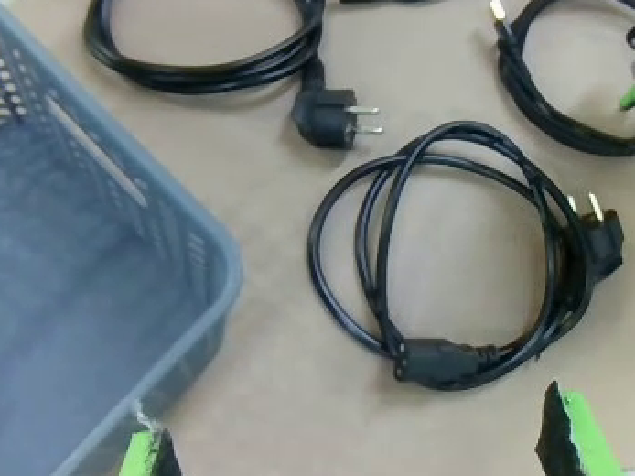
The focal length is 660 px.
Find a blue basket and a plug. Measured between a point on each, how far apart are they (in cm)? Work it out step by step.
Blue basket: pixel (8, 284), depth ≈ 34.7 cm
Plug: pixel (324, 114), depth ≈ 38.4 cm
Offset across the image ≈ 21.0 cm
Depth offset = 38.4 − 34.7 = 3.7 cm
Distance = √(offset across the image² + depth offset²) = √(21.0² + 3.7²) = 21.3 cm
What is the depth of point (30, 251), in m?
0.355
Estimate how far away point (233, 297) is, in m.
0.247
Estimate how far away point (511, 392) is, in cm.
38.5
